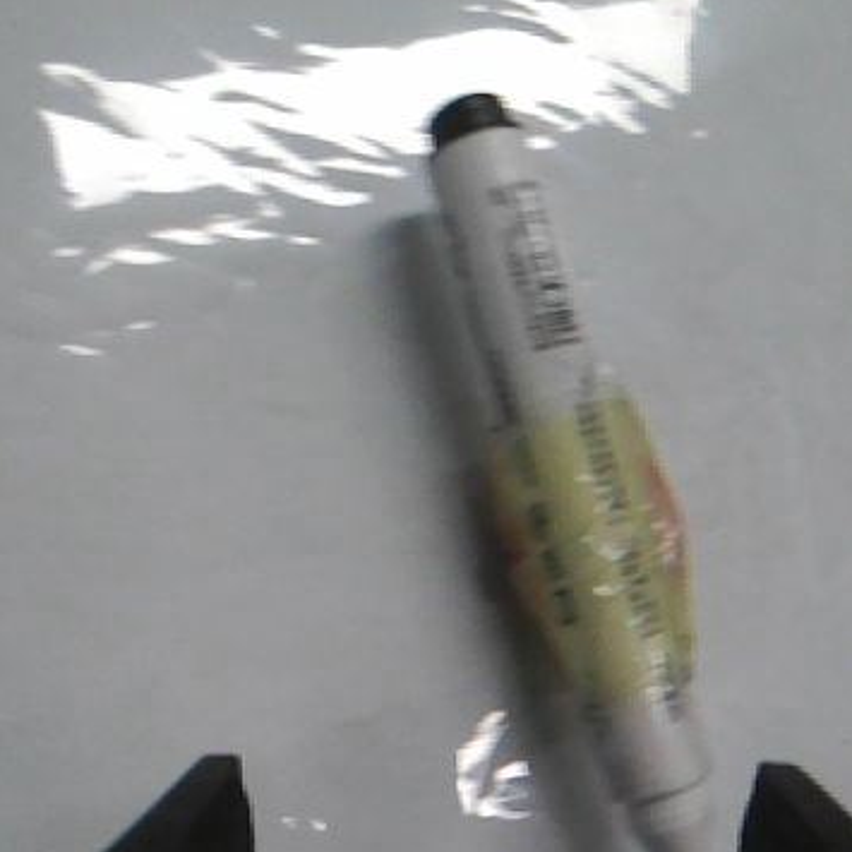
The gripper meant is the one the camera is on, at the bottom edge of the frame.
- gripper tip distance to the black cap at (x=474, y=111): 108 mm.
